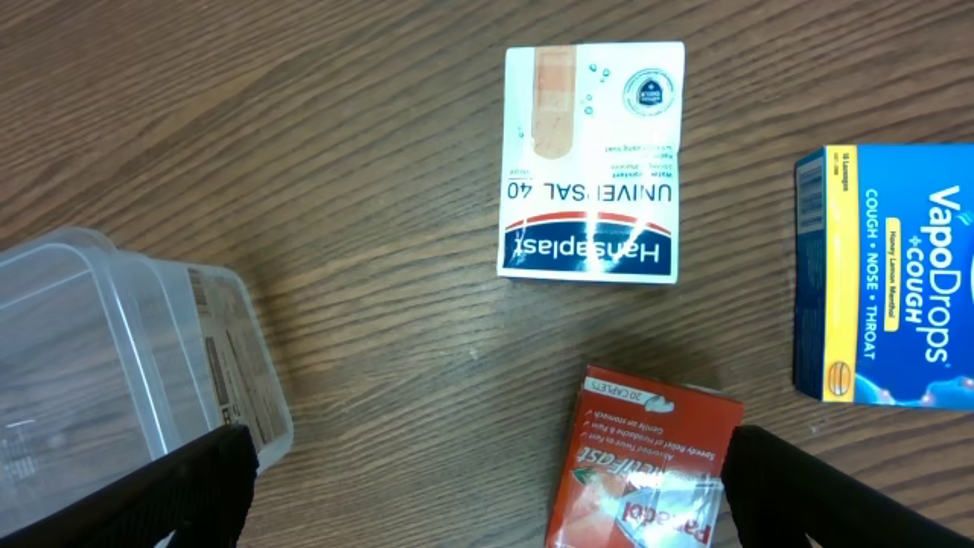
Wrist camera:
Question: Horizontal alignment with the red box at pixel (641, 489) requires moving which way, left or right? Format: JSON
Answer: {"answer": "right"}

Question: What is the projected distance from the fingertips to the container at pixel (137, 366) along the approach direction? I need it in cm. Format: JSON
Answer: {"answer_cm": 7.5}

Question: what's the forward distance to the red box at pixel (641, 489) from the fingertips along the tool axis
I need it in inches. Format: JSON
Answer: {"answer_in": 3.4}

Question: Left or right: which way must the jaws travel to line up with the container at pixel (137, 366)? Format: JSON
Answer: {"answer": "left"}

